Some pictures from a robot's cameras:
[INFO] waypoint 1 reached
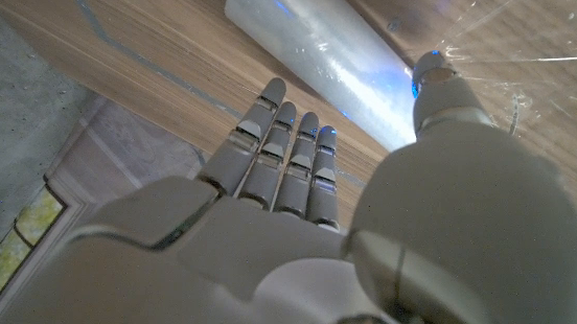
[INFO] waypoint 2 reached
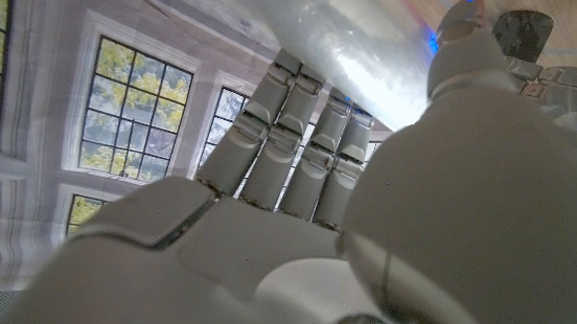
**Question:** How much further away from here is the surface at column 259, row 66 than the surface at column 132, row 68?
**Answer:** 8.3 centimetres

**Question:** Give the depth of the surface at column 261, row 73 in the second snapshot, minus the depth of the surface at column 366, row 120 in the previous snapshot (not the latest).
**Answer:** 44.4 centimetres

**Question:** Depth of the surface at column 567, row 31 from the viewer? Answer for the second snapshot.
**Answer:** 35.2 centimetres

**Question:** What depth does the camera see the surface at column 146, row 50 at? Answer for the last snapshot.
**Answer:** 49.0 centimetres

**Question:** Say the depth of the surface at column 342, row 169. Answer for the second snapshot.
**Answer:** 11.3 centimetres

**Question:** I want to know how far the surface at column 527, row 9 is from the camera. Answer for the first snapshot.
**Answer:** 9.9 centimetres

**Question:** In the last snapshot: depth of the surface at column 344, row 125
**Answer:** 11.9 centimetres

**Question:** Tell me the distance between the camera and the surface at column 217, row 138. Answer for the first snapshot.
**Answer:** 43.0 centimetres

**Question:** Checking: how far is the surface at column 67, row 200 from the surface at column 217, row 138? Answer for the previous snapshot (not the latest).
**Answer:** 31.4 centimetres

